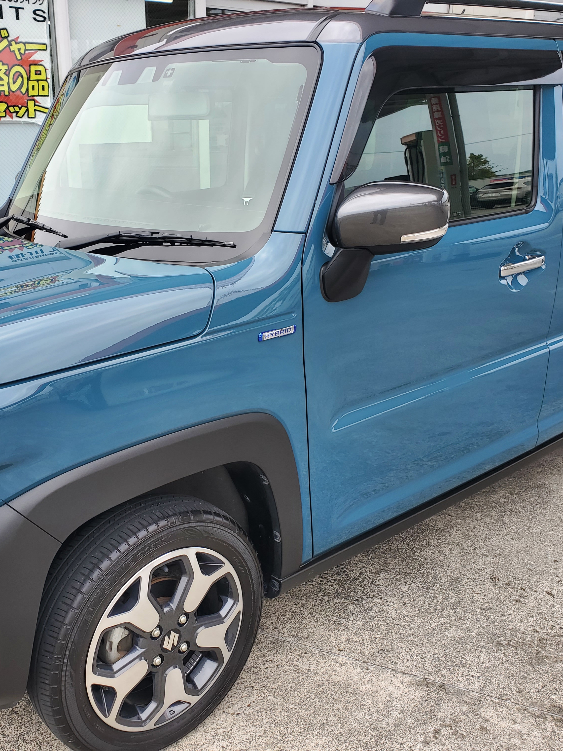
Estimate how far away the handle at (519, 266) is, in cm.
217.0
